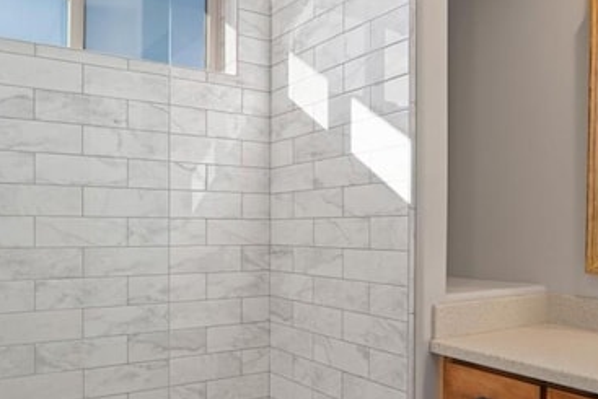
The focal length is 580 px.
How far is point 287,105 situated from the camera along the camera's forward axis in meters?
2.41

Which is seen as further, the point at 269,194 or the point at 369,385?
the point at 269,194

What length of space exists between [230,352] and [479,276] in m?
1.07

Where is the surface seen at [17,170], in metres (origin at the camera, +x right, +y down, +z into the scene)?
(-0.92, -0.09, 1.87)

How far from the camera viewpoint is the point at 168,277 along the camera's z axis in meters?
2.20

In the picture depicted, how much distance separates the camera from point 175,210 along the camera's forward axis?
7.42 ft

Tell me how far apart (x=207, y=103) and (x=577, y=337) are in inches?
62.8

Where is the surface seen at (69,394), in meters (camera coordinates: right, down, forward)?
(-0.82, 0.69, 1.98)

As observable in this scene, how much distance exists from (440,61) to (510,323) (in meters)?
0.90

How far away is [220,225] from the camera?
239cm

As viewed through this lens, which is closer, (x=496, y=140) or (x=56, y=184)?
(x=56, y=184)

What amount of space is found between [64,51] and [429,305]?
1.47 meters

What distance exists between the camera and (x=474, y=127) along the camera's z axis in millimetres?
2406

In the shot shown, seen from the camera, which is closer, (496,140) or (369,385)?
(369,385)

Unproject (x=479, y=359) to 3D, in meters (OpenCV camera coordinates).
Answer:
(0.50, 0.45, 1.60)

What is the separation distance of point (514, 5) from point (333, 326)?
4.58ft

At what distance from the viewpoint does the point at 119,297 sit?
6.77ft

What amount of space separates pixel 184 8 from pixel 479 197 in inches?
58.3

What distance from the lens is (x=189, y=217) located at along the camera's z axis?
7.57 feet

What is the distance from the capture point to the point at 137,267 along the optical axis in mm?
2101

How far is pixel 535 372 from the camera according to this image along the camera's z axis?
4.77ft
